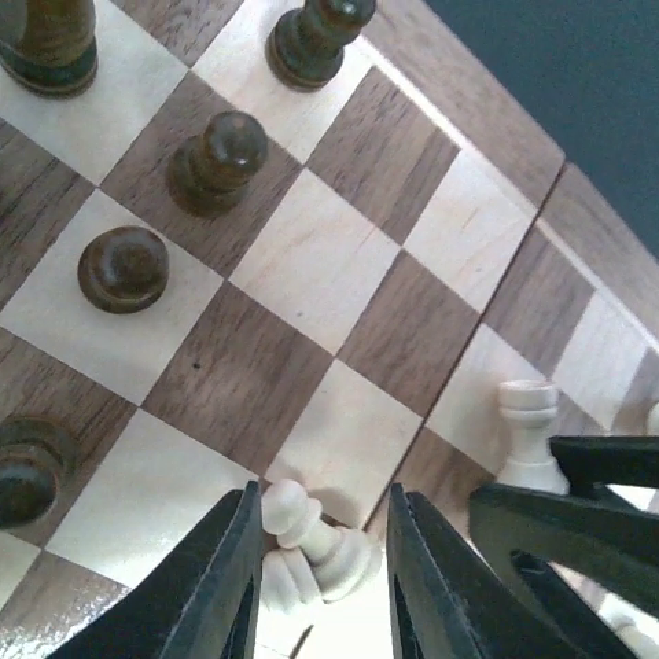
fingers to the pale pawn at pixel x=343, y=556 forward along the approach axis: 6mm.
tool-frame move to the board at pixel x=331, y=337: Right: 1mm; up: 18mm; forward: 36mm.
claw alignment to the pale pawn at pixel x=343, y=556: Right: 3mm; down: 16mm.
